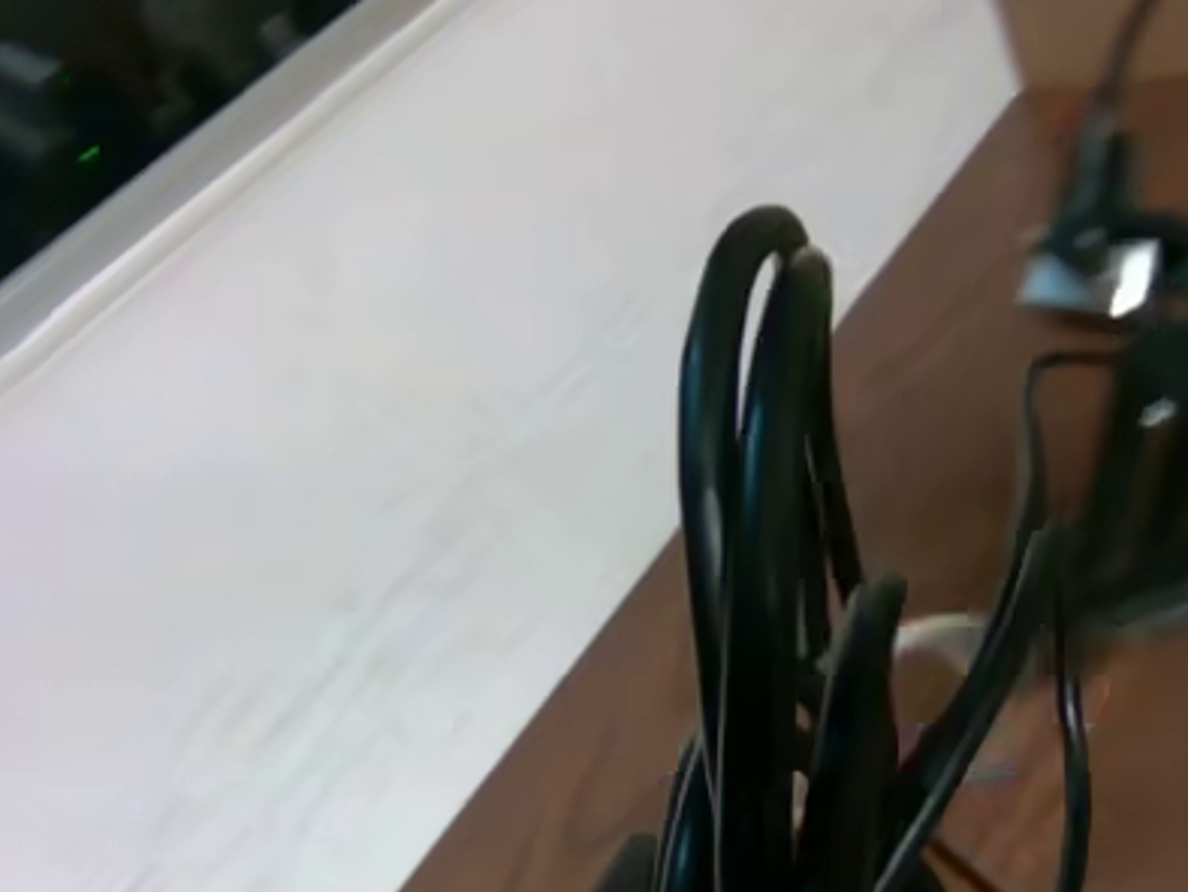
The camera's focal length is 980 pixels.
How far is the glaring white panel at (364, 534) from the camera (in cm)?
54.6
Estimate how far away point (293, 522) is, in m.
0.53
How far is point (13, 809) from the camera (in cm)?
45.7
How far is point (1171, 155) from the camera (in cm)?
76.6
